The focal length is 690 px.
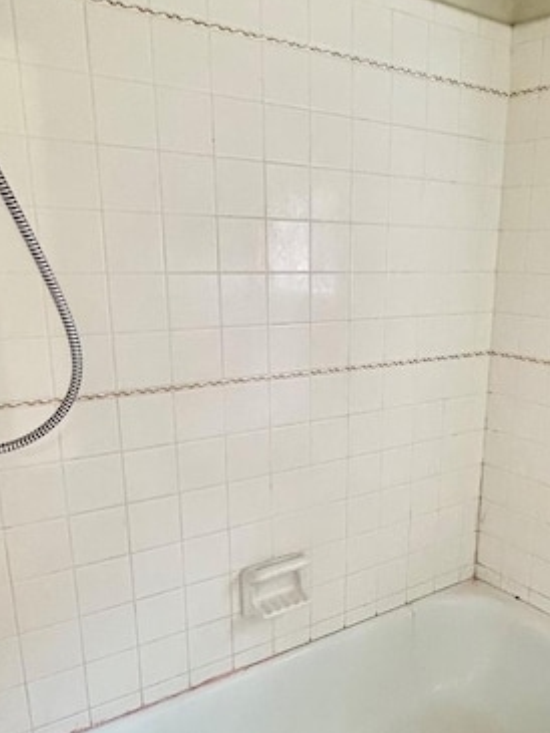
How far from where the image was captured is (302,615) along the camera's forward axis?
1.71m

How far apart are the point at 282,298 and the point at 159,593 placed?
703 millimetres

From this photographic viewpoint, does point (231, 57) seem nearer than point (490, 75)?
Yes

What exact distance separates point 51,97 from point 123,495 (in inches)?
28.8

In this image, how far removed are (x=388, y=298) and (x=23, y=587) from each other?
3.37 ft

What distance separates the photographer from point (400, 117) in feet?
5.45

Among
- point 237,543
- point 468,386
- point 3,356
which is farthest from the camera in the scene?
point 468,386

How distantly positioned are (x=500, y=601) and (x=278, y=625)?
675 mm

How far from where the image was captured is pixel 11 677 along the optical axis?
1382mm

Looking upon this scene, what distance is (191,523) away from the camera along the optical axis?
154cm

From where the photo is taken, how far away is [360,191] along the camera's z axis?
64.1 inches

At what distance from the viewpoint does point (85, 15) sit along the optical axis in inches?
52.0

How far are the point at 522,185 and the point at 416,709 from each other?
148 cm

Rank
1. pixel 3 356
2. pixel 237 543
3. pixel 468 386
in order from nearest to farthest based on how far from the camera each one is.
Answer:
pixel 3 356, pixel 237 543, pixel 468 386

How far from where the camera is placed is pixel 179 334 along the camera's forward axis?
146 cm

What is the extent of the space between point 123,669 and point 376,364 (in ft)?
3.00

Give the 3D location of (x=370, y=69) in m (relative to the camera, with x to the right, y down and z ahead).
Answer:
(0.23, -0.65, 1.61)

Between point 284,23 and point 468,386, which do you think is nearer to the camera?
point 284,23

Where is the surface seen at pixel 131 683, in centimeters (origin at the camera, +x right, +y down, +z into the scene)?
(-30, 70, 151)

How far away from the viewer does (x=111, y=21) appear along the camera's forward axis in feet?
4.39

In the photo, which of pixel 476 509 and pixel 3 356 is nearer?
pixel 3 356

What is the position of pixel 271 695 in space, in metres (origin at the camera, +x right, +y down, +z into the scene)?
(0.00, 0.83, 1.65)

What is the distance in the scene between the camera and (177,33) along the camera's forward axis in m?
1.39
